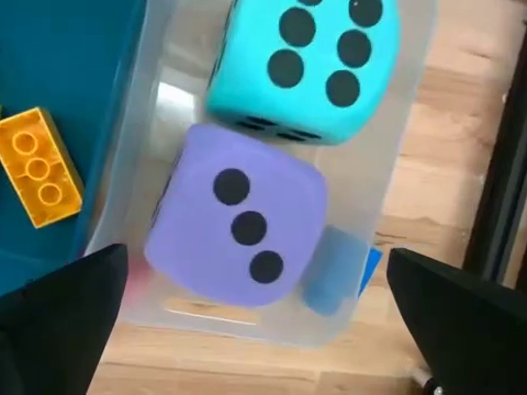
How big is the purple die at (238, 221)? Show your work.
True size ≈ 7.7 cm
Endpoints: (209, 296), (269, 146)
Apparent size = √((269 - 209)² + (296 - 146)²) = 162 px
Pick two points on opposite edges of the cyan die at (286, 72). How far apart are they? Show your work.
True size ≈ 8.3 cm
Endpoints: (214, 72), (392, 72)
Apparent size = 392 - 214 = 178 px
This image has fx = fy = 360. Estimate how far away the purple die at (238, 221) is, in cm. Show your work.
Distance = focal length × true size / apparent size = 360 × 7.7 / 162 = 17.1 cm
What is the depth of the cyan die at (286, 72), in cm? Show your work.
Distance = focal length × true size / apparent size = 360 × 8.3 / 178 = 16.8 cm
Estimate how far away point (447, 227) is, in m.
0.283
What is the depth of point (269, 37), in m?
0.155
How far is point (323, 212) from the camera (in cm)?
17.9
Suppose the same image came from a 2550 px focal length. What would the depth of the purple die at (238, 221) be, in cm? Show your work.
Distance = focal length × true size / apparent size = 2550 × 7.7 / 162 = 121.2 cm
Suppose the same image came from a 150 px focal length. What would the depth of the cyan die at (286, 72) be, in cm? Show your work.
Distance = focal length × true size / apparent size = 150 × 8.3 / 178 = 7.0 cm
